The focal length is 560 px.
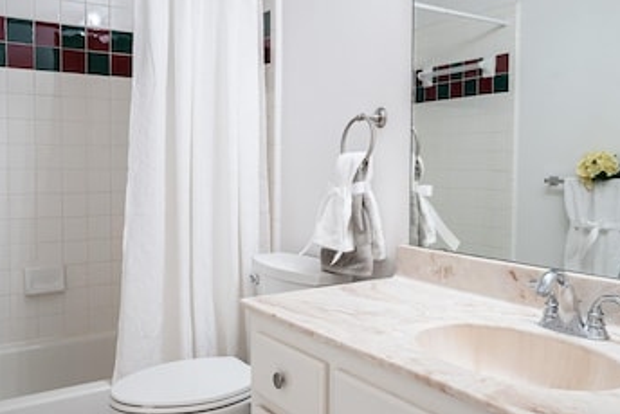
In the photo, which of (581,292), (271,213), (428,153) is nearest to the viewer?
(581,292)

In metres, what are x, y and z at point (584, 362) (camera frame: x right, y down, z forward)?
(0.53, 0.30, 1.09)

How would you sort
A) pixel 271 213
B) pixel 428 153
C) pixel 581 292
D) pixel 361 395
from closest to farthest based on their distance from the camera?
1. pixel 361 395
2. pixel 581 292
3. pixel 428 153
4. pixel 271 213

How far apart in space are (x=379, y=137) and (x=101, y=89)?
5.05 feet

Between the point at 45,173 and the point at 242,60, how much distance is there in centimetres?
114

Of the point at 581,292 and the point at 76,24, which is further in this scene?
the point at 76,24

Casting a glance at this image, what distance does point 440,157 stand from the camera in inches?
63.9

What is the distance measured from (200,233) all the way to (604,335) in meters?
1.31

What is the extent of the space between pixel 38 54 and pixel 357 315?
6.69ft

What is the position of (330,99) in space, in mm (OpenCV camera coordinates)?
(74, -384, 1988)

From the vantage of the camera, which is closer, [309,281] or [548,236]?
[548,236]

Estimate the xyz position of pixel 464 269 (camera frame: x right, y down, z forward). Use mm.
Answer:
(413, 164, 1516)

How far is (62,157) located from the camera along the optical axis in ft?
8.54

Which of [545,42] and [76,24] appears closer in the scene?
[545,42]

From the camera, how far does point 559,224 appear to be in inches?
52.6

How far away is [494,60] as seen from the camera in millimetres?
1461

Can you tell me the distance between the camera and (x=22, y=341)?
2559 mm

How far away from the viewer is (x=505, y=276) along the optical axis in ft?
4.63

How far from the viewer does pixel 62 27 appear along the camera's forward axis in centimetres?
256

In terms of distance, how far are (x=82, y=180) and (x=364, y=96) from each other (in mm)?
1506

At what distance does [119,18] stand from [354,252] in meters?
1.81

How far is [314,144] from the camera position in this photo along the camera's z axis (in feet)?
6.83

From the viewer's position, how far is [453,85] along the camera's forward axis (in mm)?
1570
